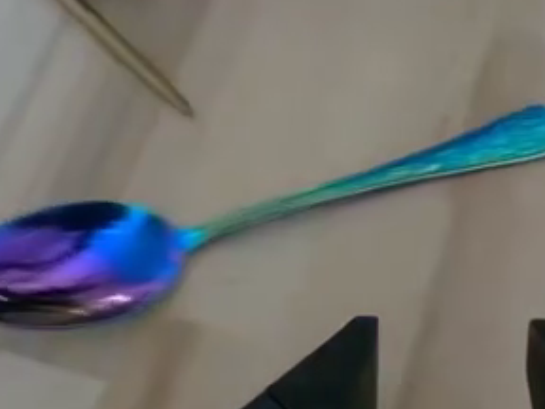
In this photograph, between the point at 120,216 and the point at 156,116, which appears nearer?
the point at 120,216

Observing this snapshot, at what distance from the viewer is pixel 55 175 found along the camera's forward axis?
23.4cm

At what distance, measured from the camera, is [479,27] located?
22.6 centimetres

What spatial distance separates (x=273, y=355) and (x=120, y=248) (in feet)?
0.19

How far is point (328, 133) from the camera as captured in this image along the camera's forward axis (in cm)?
22.2

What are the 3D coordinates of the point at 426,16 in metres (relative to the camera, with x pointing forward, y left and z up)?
(0.232, -0.059, 0.072)

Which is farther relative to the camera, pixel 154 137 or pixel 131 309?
pixel 154 137

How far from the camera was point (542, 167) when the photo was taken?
0.666 ft

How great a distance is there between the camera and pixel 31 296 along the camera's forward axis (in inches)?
7.73

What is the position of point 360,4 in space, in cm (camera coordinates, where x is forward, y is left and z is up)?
(23.8, -3.4, 7.6)

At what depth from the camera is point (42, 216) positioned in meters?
0.20

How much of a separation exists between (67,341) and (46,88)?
94 mm

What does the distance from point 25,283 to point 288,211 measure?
81 mm

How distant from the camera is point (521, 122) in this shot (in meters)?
0.21

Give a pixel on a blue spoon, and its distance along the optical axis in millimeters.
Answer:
(176, 245), 212 millimeters

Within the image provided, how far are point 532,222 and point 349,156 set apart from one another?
2.68 inches

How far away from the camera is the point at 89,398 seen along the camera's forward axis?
0.670 ft

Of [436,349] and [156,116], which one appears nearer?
[436,349]
